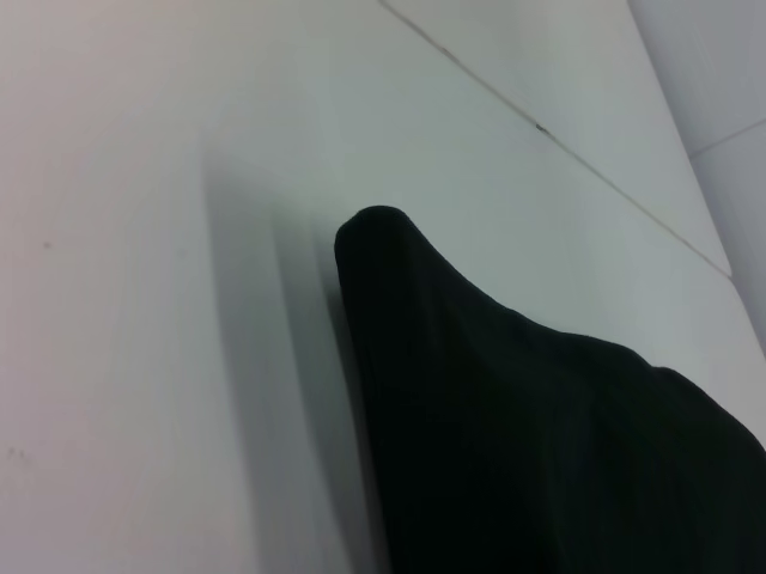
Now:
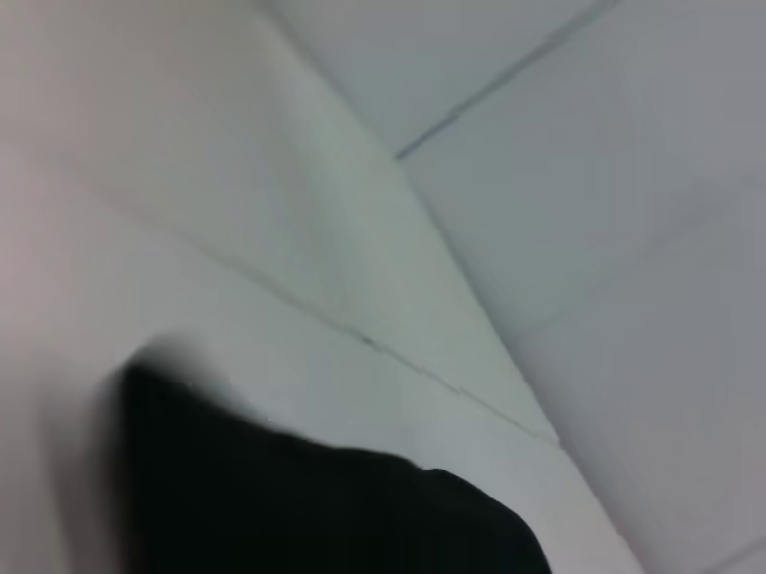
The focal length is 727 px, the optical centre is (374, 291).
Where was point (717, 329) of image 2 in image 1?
out of view
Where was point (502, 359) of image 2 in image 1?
[683, 172]
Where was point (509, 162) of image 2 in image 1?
out of view
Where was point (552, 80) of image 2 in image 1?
out of view
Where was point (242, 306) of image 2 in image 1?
[401, 69]
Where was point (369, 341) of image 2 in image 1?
[541, 131]
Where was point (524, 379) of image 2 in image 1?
[704, 198]
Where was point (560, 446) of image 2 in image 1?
[731, 278]
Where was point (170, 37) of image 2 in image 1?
out of view
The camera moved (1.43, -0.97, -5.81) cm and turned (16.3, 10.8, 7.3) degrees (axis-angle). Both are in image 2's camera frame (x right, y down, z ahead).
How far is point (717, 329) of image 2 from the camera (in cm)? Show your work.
Match in image 1: out of view, so can't triangulate
Depth ≈ 82.0 cm
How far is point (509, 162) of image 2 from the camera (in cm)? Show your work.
Match in image 1: out of view, so can't triangulate
Depth ≈ 102.9 cm
